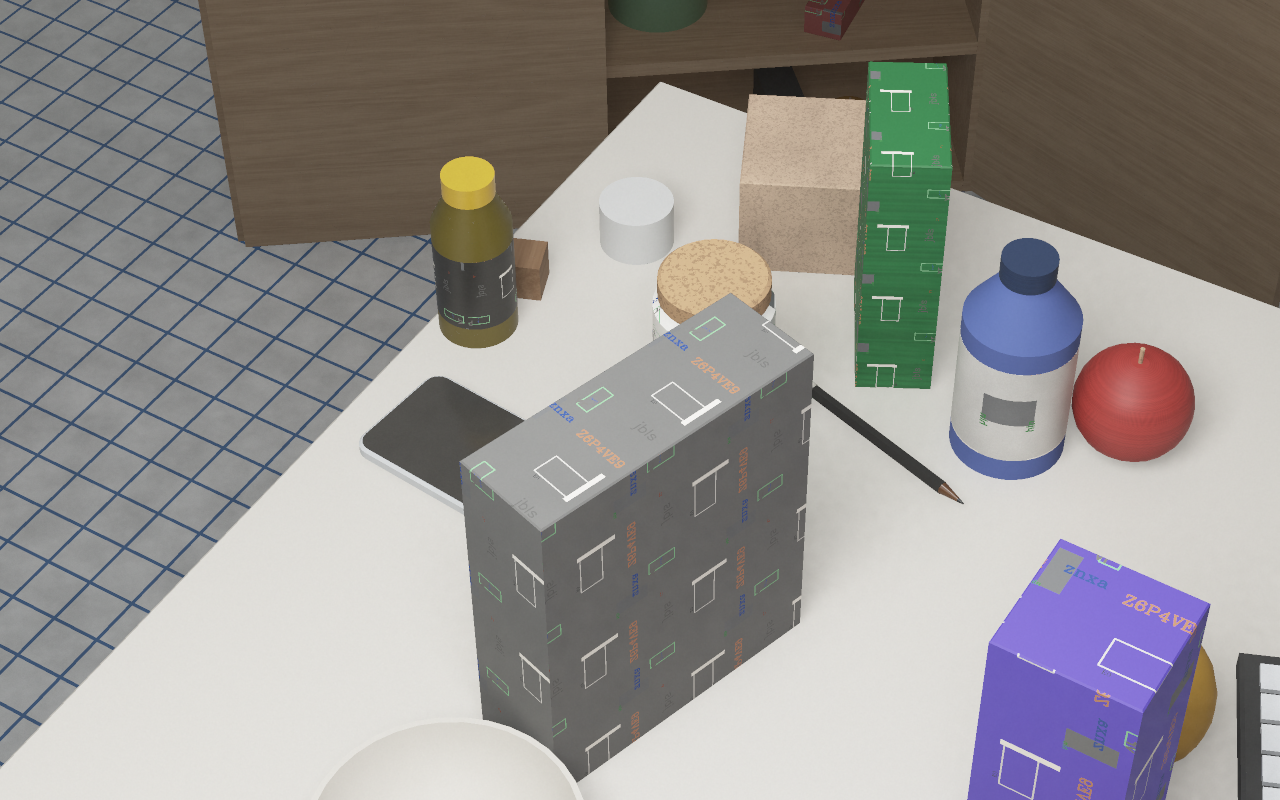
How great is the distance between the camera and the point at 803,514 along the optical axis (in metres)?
1.233

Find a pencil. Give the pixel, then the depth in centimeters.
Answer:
(883,443), 137.5 centimeters

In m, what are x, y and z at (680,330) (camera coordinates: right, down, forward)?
(0.019, -0.032, 1.168)

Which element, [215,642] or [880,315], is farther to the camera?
[880,315]

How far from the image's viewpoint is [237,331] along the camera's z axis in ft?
9.197

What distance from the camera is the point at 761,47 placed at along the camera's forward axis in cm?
280.1

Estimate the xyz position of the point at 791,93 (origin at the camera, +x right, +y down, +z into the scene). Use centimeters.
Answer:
(18.1, -36.6, 299.5)

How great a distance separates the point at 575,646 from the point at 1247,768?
0.334m

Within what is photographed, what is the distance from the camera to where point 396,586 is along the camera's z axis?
1.315 meters

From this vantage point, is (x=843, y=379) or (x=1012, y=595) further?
(x=843, y=379)

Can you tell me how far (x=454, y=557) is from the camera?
1.329 m

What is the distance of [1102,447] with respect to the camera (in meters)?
1.351

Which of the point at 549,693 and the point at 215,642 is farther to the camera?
the point at 215,642

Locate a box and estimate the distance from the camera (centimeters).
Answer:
(641,534), 113.9 centimeters

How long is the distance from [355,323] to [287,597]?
1517 mm

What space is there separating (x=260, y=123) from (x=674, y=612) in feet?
5.525

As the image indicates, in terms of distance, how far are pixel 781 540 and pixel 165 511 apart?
149.2 cm

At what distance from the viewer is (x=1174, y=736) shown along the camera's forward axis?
111.1 centimetres

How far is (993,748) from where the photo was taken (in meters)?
1.090
